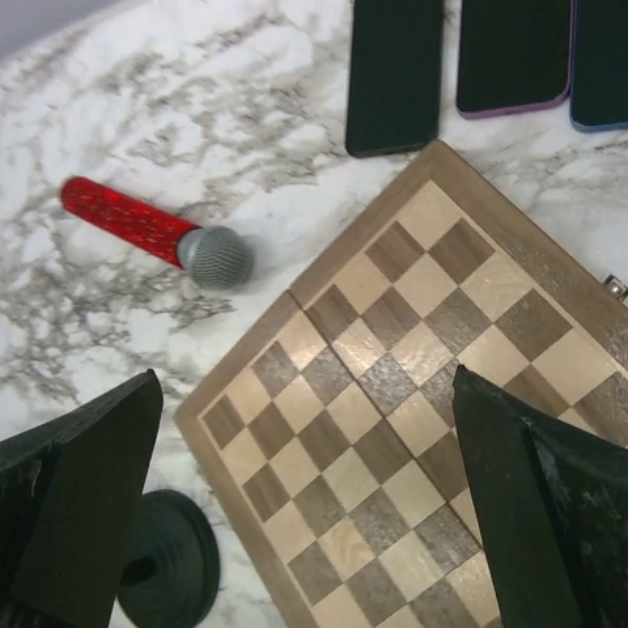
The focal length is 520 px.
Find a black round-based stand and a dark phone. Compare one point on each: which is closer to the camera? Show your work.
Black round-based stand: pixel (170, 572), depth ≈ 39.4 cm
Dark phone: pixel (513, 68), depth ≈ 32.7 cm
Compare the depths: 32.7 < 39.4
Answer: dark phone
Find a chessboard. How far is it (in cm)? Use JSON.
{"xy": [318, 431], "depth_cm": 34.3}
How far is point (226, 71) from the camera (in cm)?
45.9
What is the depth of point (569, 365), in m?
0.276
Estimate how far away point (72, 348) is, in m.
0.513
